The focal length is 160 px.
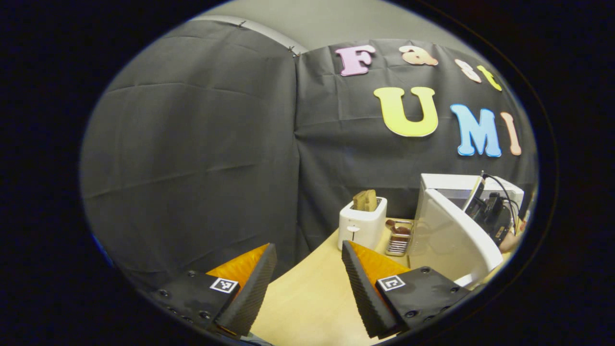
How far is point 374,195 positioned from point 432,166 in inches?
16.35

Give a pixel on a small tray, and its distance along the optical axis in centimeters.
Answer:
[399, 240], 40.3 centimeters

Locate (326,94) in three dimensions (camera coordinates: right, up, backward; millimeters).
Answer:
(114, 565, -808)

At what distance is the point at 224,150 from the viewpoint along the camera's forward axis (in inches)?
21.47

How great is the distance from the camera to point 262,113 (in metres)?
0.68

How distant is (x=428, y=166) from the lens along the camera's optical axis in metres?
0.59

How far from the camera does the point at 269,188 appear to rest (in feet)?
2.39

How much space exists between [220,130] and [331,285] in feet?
2.35

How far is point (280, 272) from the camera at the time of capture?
77.3 cm

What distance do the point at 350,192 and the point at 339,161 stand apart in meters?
0.20

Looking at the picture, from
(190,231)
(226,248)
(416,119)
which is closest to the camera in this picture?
(190,231)

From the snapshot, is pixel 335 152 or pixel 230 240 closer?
pixel 230 240

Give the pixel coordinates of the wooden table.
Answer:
[307, 298]

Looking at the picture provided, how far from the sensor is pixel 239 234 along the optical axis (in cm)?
58.8

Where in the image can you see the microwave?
(449,230)

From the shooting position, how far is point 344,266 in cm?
39.1

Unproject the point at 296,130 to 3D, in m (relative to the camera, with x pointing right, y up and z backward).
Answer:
(-0.071, 0.323, -0.911)

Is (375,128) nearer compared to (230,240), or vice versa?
(230,240)

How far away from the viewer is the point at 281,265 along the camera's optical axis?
777 millimetres

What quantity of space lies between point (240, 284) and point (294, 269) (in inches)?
15.99

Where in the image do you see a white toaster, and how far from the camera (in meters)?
[361, 223], 0.424 meters
